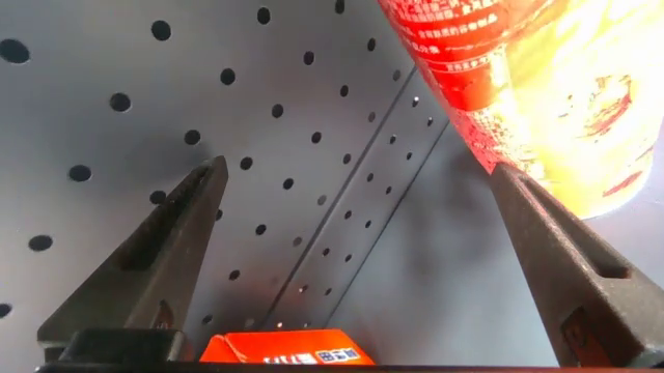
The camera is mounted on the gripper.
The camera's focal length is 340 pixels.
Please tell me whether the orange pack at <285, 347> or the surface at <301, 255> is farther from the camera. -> surface at <301, 255>
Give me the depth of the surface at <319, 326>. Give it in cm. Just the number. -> 22.8
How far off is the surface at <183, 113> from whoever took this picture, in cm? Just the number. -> 11.8
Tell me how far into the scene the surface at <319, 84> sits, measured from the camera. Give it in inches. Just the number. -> 6.0
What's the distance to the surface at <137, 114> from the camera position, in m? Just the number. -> 0.109
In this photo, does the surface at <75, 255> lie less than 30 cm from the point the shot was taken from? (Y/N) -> Y
